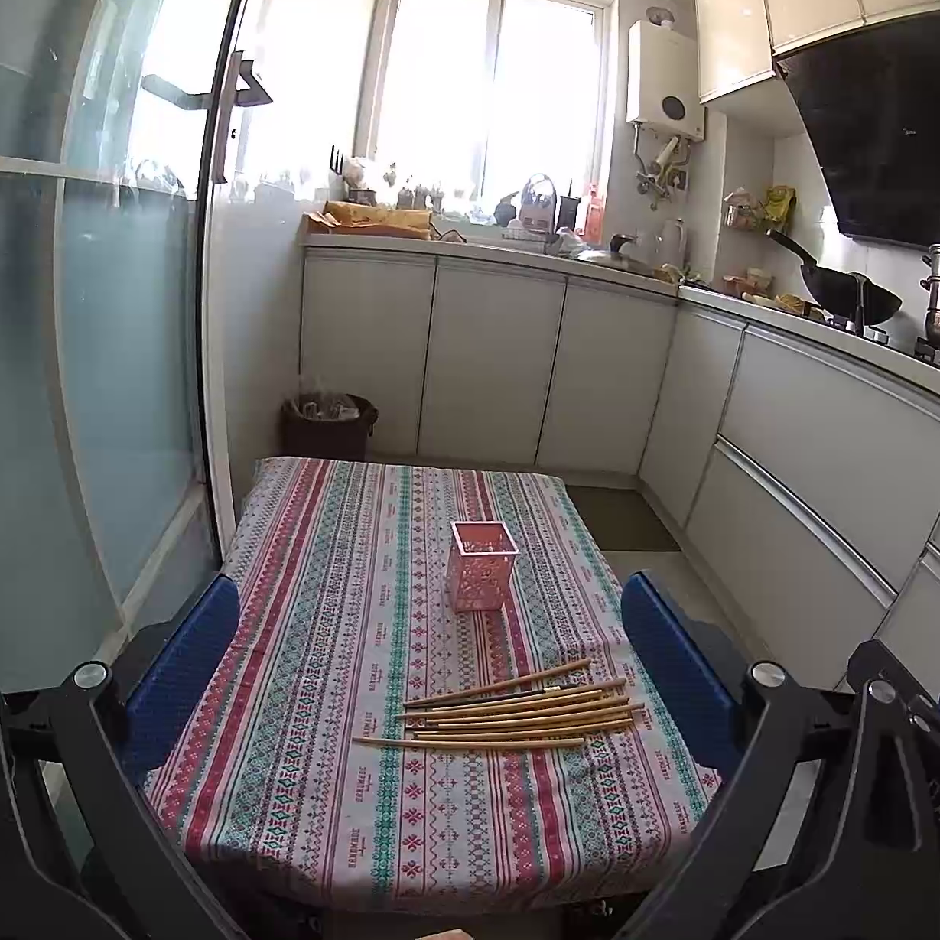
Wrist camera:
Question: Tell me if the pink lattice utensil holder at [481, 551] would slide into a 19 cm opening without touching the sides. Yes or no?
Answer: Yes

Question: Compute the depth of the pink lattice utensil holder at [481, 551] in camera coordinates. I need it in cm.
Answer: It's 62.5 cm away.

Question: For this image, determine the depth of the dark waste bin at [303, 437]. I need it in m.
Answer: Depth: 1.262 m.

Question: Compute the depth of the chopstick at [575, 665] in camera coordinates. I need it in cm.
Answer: 51.6 cm or so.

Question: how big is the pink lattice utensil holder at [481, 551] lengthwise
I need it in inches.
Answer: I'd say 4.8 in.

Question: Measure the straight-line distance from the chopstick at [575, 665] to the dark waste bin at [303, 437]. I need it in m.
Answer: Close to 0.962 m.

